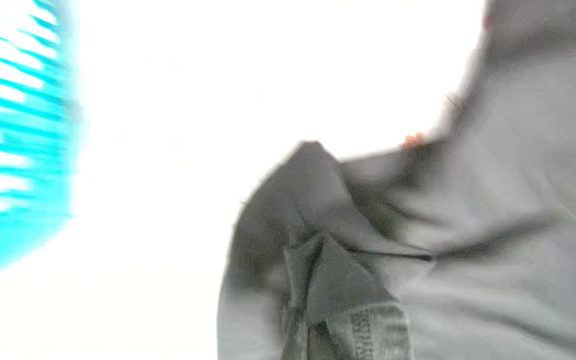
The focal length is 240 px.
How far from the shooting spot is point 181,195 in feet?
0.555

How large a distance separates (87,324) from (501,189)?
0.285 metres

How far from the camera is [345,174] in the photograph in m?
0.152

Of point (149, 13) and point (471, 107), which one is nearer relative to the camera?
point (471, 107)

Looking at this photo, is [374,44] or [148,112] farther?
[148,112]

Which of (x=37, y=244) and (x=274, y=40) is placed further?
(x=37, y=244)

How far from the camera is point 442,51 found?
141mm

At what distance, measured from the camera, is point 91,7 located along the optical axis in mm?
175

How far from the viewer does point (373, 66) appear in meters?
0.148

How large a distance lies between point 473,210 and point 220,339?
7.01 inches

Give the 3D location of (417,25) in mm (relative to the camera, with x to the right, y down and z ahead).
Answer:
(81, -90, 143)

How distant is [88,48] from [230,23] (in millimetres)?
102

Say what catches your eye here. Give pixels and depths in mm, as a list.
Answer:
- cloth (517,227): 122 mm

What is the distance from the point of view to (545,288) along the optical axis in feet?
0.395

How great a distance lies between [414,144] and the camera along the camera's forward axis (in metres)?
0.143

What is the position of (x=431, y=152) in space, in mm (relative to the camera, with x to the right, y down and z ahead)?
(88, -15, 139)

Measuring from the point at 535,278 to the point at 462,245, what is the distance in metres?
0.041

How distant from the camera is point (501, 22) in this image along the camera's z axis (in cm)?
13.4
